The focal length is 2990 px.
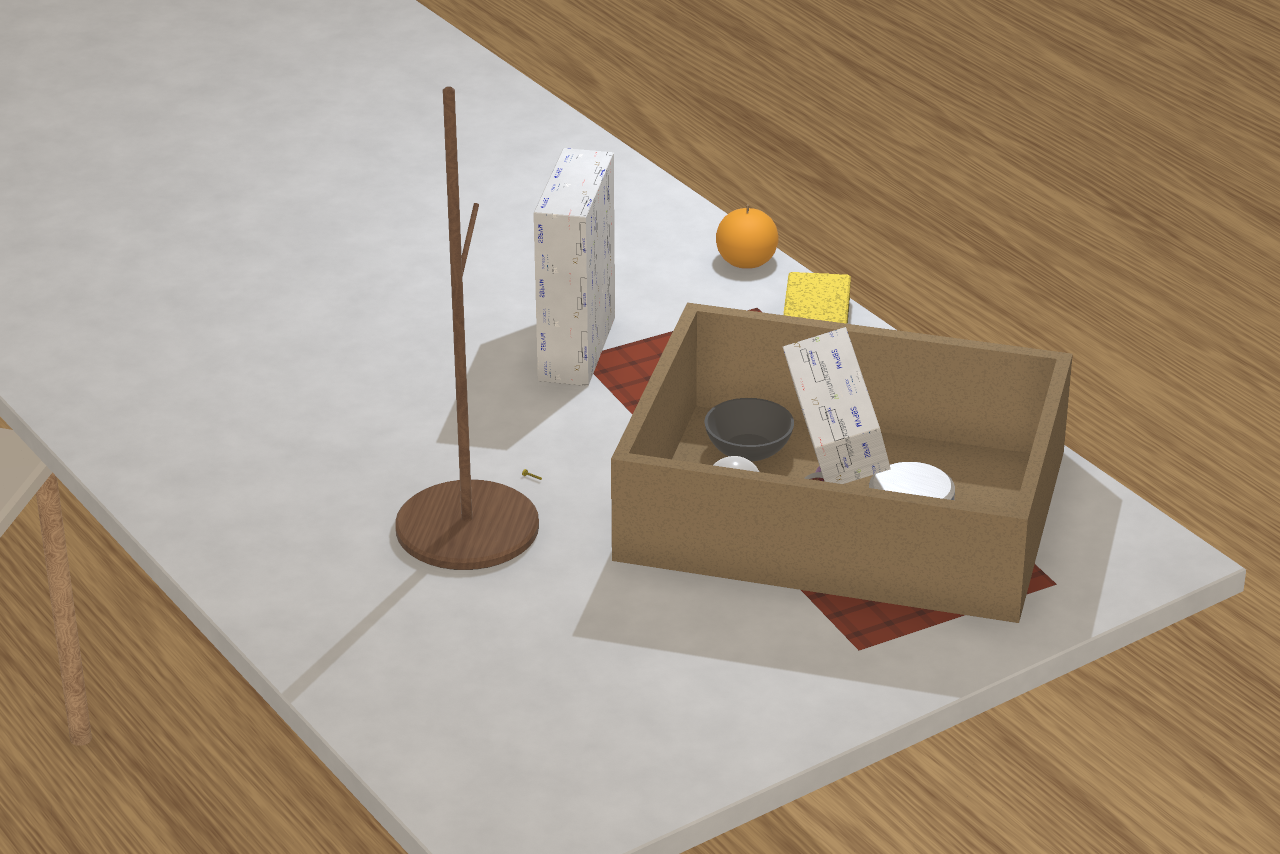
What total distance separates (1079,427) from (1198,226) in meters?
0.67

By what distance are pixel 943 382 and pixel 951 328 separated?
172.4 cm

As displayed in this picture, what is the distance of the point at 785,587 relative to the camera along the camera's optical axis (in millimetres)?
2879

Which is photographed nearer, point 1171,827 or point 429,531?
point 429,531

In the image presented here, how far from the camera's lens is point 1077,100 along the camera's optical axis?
5.42 m

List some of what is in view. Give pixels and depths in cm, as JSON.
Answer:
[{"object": "bowl", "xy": [749, 427], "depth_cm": 309.3}]

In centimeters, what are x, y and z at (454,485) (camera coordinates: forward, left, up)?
(300.1, 18.6, -5.9)

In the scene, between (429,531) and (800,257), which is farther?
(800,257)

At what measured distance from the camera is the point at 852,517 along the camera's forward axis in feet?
9.23

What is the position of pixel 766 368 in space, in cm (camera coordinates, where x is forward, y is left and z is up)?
(309.4, -13.1, 6.1)

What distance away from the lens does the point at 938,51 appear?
558.7 cm

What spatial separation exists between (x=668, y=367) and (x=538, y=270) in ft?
0.69

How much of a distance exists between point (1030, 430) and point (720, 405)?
0.32 metres

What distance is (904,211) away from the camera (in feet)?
16.66

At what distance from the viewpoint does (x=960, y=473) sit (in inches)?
119.51

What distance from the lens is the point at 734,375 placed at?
3109 mm

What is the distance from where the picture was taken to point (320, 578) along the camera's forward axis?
289.4 centimetres

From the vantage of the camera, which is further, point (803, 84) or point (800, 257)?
point (803, 84)
